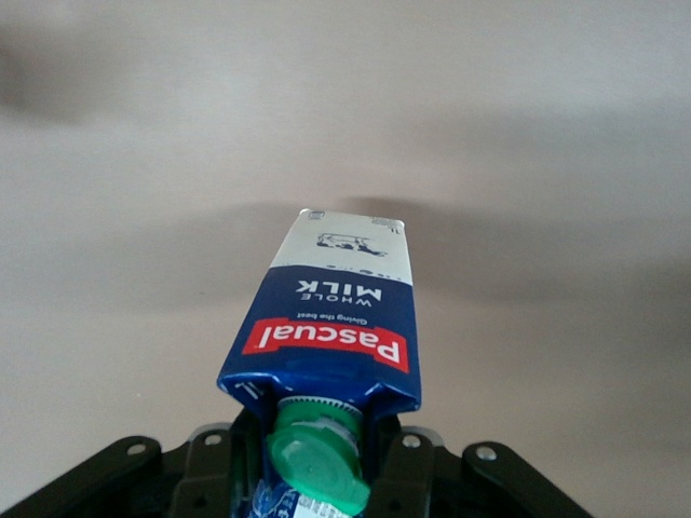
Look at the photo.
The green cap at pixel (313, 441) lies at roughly 126 millimetres from the camera.
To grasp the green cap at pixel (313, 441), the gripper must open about 29 millimetres.
